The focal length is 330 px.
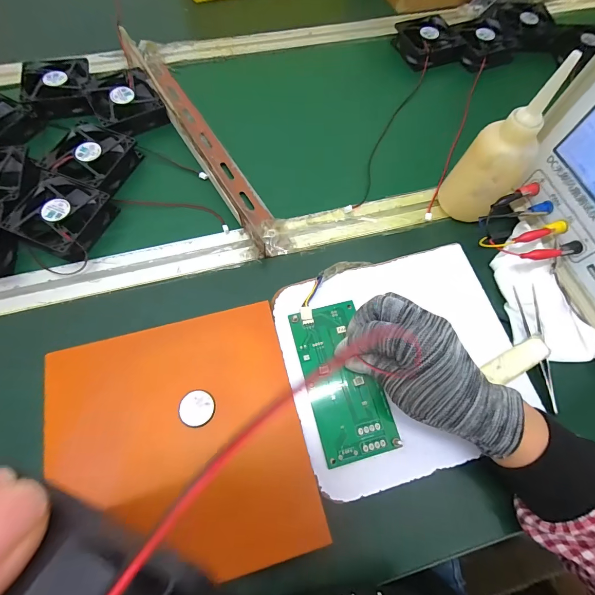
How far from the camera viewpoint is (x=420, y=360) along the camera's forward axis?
0.23 m

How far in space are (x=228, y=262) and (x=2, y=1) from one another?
2.172 ft

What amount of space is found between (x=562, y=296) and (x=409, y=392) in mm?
218

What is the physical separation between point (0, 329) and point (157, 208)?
0.28 m

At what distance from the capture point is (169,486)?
0.25m

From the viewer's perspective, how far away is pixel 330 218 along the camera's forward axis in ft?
1.24

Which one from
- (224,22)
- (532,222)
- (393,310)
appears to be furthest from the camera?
(224,22)

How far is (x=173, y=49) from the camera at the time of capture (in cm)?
48.5

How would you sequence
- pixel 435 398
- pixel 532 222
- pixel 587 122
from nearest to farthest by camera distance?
1. pixel 435 398
2. pixel 587 122
3. pixel 532 222

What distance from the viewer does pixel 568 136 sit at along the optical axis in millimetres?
303

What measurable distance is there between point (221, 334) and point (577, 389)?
1.159 ft

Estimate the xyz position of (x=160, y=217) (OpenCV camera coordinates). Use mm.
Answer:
(-166, -97, 396)

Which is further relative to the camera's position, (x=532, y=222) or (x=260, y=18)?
(x=260, y=18)

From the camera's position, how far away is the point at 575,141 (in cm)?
29.9

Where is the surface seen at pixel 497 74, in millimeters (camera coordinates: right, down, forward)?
(314, -349, 511)

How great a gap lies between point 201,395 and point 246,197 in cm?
23.3

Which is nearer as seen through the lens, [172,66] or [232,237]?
[232,237]

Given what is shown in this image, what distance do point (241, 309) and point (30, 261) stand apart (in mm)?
246

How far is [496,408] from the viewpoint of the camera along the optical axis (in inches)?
9.23

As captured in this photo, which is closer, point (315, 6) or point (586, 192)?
point (586, 192)

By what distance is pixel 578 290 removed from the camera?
1.067 ft

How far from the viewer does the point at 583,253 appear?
0.32 m

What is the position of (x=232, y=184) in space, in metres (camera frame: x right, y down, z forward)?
(-0.077, -0.134, 0.387)
